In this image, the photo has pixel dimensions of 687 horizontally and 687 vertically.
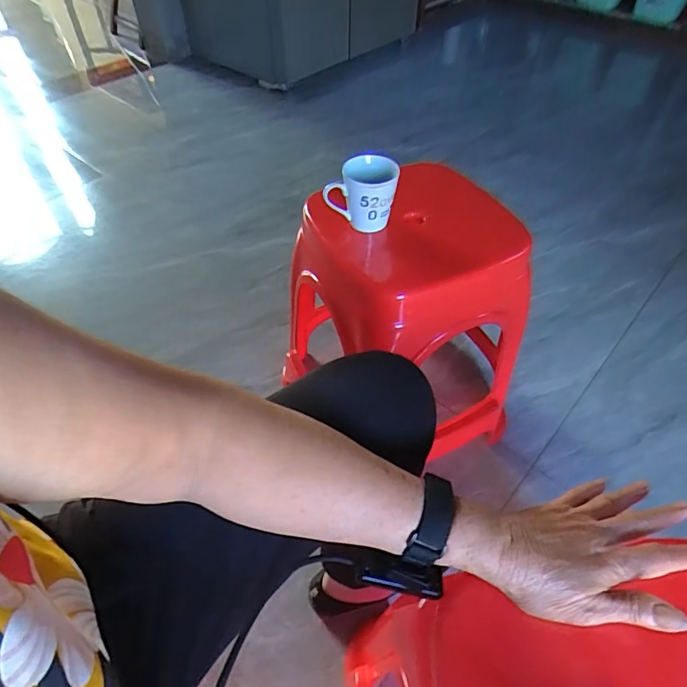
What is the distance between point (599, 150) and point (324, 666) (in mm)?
1654

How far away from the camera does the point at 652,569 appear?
1.163 ft

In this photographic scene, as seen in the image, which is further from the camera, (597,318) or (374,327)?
(597,318)

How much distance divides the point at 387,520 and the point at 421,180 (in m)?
0.54

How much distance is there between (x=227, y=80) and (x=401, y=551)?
2326 mm

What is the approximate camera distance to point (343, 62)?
195.3 centimetres

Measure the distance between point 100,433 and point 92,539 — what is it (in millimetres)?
200

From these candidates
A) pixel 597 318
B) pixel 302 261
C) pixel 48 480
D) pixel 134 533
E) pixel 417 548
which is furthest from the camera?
pixel 597 318

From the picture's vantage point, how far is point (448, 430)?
2.722 ft

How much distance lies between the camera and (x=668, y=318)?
116.9cm

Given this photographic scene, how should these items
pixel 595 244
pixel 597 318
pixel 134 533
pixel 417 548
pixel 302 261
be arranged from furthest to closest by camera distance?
pixel 595 244
pixel 597 318
pixel 302 261
pixel 134 533
pixel 417 548

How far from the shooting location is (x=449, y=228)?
0.67 m

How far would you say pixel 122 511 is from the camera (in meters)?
0.40

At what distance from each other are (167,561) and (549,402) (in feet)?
2.81

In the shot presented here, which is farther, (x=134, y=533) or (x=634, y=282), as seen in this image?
(x=634, y=282)

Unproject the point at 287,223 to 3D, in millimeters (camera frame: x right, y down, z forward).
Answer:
(-167, -355, 1409)

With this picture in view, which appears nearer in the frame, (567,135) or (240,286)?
(240,286)

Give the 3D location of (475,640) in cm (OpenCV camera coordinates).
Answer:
(9.7, 21.8, 34.9)

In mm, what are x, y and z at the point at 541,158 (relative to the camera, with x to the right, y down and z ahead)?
(642, -601, 1547)

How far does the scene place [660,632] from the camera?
13.34 inches

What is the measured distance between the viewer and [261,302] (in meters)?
1.25

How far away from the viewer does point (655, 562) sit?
0.36m

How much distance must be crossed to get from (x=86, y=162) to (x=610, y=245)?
1.73 m
